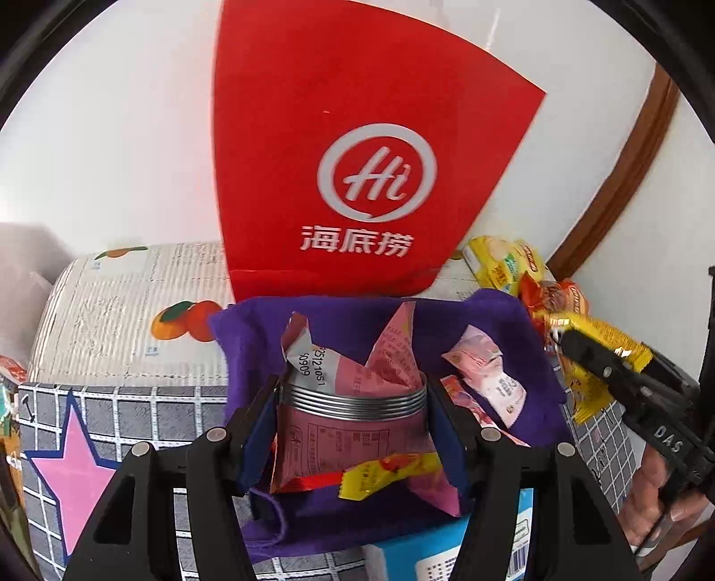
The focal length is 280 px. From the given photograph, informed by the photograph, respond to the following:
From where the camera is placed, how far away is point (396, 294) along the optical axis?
305 millimetres

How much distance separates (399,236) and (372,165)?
0.076 m

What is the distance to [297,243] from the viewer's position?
22.1 cm

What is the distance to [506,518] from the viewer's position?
4.0cm

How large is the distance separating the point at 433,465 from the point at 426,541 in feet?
0.185

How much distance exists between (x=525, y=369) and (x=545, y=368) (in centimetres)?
2.7

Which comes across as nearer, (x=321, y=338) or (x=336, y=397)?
(x=336, y=397)

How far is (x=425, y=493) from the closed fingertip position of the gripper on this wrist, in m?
0.111

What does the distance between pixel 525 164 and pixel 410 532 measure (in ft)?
1.560

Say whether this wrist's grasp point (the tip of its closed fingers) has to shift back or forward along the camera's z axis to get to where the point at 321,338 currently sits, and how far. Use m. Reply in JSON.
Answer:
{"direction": "forward", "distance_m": 0.120}

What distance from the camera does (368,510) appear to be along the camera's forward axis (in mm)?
177

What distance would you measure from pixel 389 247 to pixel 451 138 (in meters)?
0.112

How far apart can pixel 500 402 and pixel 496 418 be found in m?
0.019

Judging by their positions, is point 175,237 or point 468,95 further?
point 175,237

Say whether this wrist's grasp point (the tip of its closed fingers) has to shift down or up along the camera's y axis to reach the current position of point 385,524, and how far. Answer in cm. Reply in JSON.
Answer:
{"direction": "down", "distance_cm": 12.4}

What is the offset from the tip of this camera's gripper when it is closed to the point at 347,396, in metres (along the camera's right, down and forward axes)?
(-0.002, -0.006, -0.042)

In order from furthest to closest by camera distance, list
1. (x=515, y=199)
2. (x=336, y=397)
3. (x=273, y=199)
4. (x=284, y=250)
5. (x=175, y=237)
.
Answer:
1. (x=515, y=199)
2. (x=175, y=237)
3. (x=284, y=250)
4. (x=273, y=199)
5. (x=336, y=397)

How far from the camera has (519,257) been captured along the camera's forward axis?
0.358 meters

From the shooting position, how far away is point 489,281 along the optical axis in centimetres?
35.9

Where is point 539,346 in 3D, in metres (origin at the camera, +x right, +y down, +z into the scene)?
(0.235, 0.045, 0.287)

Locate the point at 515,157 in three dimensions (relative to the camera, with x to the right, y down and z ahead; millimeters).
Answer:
(238, -225, 305)

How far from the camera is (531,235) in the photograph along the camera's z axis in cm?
47.0

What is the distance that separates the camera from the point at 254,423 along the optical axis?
0.257ft

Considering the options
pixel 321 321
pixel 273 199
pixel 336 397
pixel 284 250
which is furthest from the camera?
pixel 321 321

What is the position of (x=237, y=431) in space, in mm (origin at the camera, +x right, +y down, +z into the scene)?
(-36, 37, 73)

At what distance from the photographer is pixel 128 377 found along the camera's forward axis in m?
0.187

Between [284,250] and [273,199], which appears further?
[284,250]
